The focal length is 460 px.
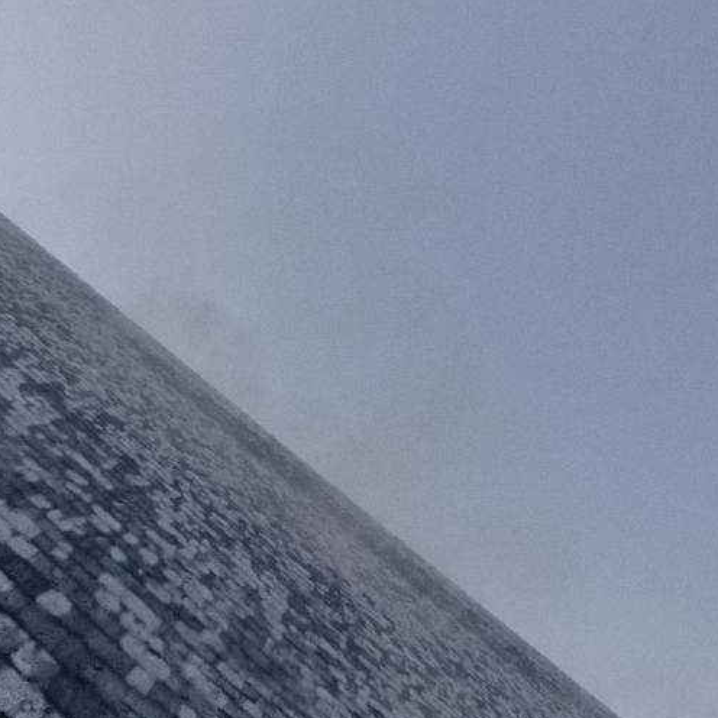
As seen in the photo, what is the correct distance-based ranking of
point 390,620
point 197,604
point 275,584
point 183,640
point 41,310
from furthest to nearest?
point 41,310 → point 390,620 → point 275,584 → point 197,604 → point 183,640

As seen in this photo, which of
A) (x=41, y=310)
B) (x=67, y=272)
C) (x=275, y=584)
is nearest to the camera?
(x=275, y=584)

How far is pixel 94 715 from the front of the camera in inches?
158

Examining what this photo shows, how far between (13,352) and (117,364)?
2.57 m

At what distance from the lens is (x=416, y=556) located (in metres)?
12.1

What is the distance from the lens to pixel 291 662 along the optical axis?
624 cm

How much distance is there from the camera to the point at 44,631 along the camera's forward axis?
437 centimetres

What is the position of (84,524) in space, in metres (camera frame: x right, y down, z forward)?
(-3.65, 2.21, 5.86)

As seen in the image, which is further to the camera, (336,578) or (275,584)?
(336,578)

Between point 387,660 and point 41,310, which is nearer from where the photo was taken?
point 387,660

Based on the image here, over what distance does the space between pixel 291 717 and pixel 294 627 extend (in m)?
1.53

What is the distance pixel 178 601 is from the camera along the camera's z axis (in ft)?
19.1

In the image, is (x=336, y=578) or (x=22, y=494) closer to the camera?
(x=22, y=494)

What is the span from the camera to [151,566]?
6.02 metres

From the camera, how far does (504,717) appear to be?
8556 millimetres

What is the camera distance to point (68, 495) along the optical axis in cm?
611

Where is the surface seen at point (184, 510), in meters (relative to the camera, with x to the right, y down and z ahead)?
(-2.99, 2.59, 7.60)

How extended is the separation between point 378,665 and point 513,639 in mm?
6054

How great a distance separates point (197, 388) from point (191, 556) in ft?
21.0

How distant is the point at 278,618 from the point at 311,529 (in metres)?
3.34

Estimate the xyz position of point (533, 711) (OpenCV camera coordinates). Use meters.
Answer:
(3.69, 7.51, 9.48)

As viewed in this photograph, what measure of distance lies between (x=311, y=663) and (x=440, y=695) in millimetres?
2930

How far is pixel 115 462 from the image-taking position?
292 inches
